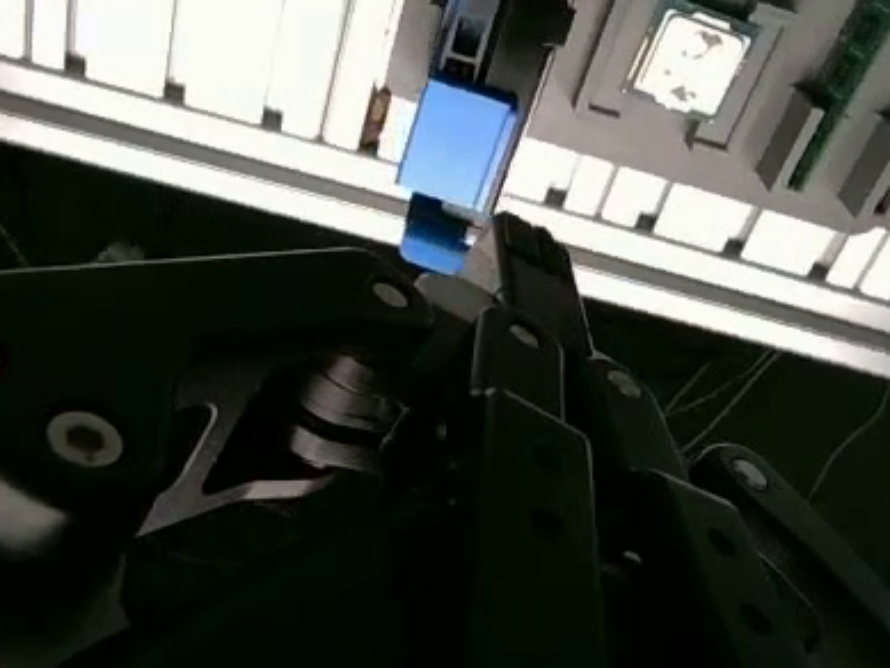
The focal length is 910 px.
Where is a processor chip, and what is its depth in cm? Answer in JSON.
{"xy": [692, 56], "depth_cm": 32.4}
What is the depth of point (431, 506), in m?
0.092
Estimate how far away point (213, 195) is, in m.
0.383
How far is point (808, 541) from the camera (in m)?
0.113
